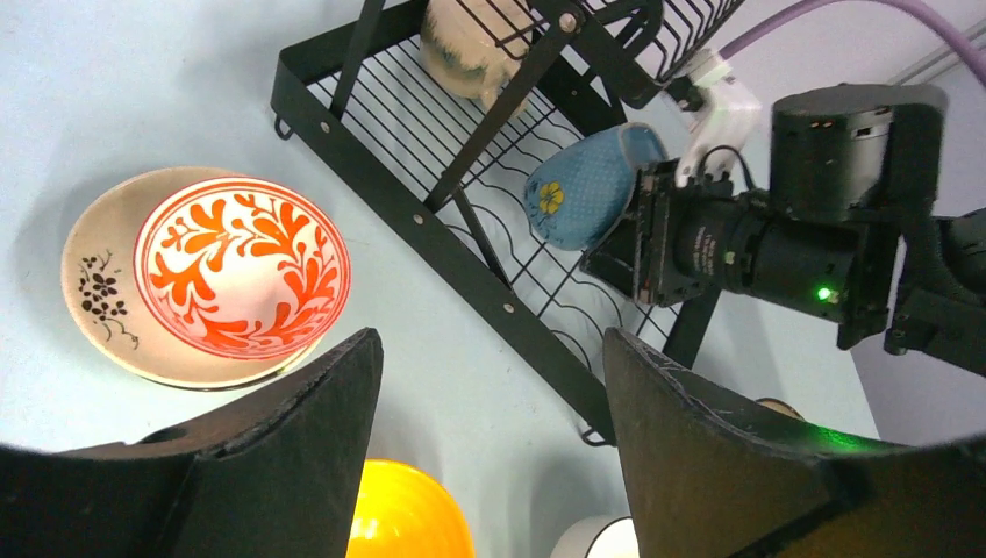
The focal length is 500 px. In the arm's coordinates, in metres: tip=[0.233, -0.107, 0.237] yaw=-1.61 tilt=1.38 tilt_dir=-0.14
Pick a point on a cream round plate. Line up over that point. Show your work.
Cream round plate: at (118, 324)
Where the gripper would land: (326, 448)
Gap right in the image ≈ -0.131 m
Gap up in the image ≈ 0.057 m
Image right, in the arm's axes = (cos(yaw), sin(yaw)) = (cos(-1.61), sin(-1.61)) = (-0.039, -0.999)
Image up, in the arm's axes = (-sin(yaw), cos(yaw)) = (0.999, -0.039)
Move = gap right · image right + gap up · image up = -0.131 · (-0.039, -0.999) + 0.057 · (0.999, -0.039) = (0.062, 0.129) m
Target = tip + move = (0.233, -0.107) + (0.062, 0.129) = (0.295, 0.022) m
Distance to move = √(0.062² + 0.129²) = 0.143 m
Lined up before moving (within 0.02 m)? 0.143 ≥ 0.02, so no
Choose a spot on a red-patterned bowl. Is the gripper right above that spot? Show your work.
Red-patterned bowl: at (241, 256)
Where the gripper would land: (326, 448)
Gap right in the image ≈ -0.077 m
Gap up in the image ≈ 0.112 m
Image right, in the arm's axes = (cos(yaw), sin(yaw)) = (cos(-1.61), sin(-1.61)) = (-0.039, -0.999)
Image up, in the arm's axes = (-sin(yaw), cos(yaw)) = (0.999, -0.039)
Move = gap right · image right + gap up · image up = -0.077 · (-0.039, -0.999) + 0.112 · (0.999, -0.039) = (0.115, 0.073) m
Target = tip + move = (0.233, -0.107) + (0.115, 0.073) = (0.348, -0.034) m
Distance to move = √(0.115² + 0.073²) = 0.136 m
Lined up (within 0.02 m)? 0.136 ≥ 0.02, so no
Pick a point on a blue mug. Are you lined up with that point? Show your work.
Blue mug: at (580, 185)
Where the gripper would land: (326, 448)
Gap right in the image ≈ 0.133 m
Gap up in the image ≈ 0.180 m
Image right, in the arm's axes = (cos(yaw), sin(yaw)) = (cos(-1.61), sin(-1.61)) = (-0.039, -0.999)
Image up, in the arm's axes = (-sin(yaw), cos(yaw)) = (0.999, -0.039)
Move = gap right · image right + gap up · image up = 0.133 · (-0.039, -0.999) + 0.180 · (0.999, -0.039) = (0.175, -0.140) m
Target = tip + move = (0.233, -0.107) + (0.175, -0.140) = (0.408, -0.247) m
Distance to move = √(0.175² + (-0.140)²) = 0.224 m
Lined up (within 0.02 m)? 0.224 ≥ 0.02, so no
